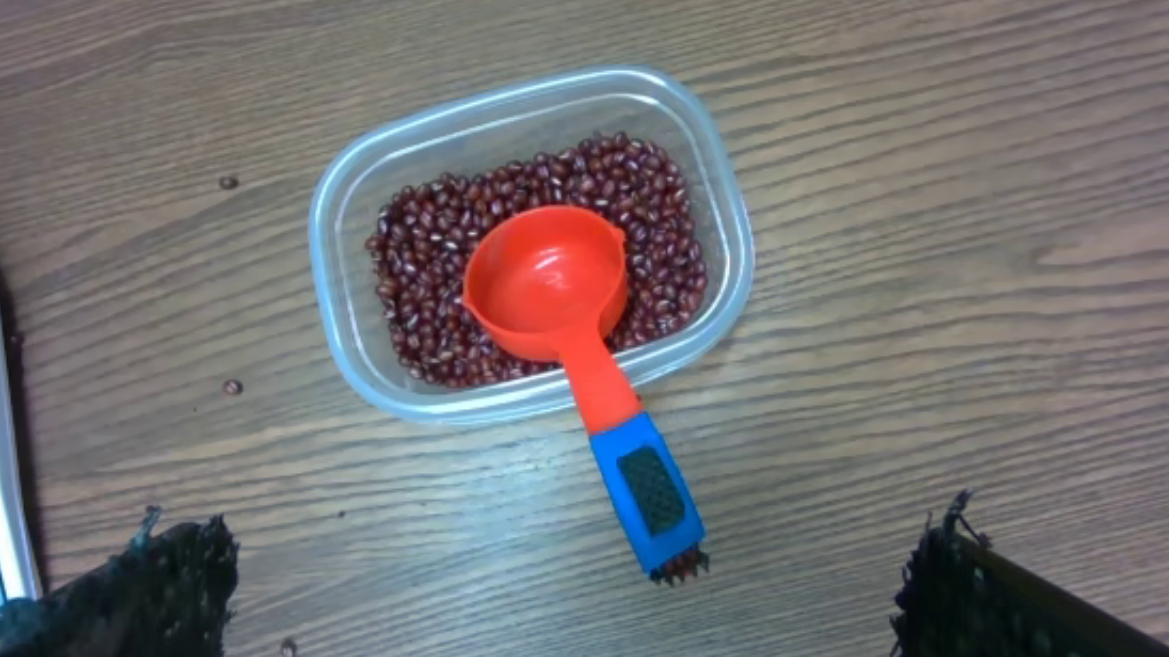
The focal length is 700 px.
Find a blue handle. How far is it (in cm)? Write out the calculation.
Position in the image: (655, 506)
Edge pixels: (615, 506), (681, 476)
Size in pixels = √((681 − 615)² + (506 − 476)²) = 72 px
Physical size ≈ 2.2 cm
Distance from the camera = focal length × physical size / size in pixels = 700 × 2.2 / 72 = 21.4 cm
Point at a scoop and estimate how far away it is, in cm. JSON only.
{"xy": [547, 261], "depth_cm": 29.4}
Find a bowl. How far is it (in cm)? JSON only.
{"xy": [527, 118], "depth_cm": 27.1}
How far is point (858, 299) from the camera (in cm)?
31.2
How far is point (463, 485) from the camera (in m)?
0.312
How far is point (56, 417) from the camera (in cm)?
33.2
